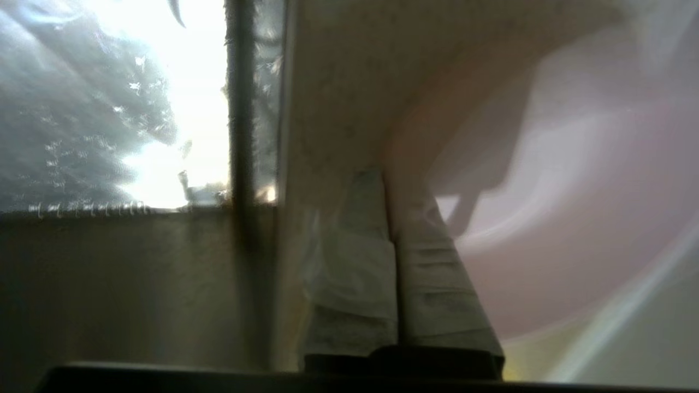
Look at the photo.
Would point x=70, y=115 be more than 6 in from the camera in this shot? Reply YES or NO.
YES
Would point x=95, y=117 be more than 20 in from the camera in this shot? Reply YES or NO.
NO
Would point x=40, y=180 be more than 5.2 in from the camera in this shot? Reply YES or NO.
YES
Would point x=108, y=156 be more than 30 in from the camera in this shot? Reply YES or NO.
NO
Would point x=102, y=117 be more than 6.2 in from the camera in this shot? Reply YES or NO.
YES
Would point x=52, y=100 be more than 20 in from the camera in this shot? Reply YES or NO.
NO
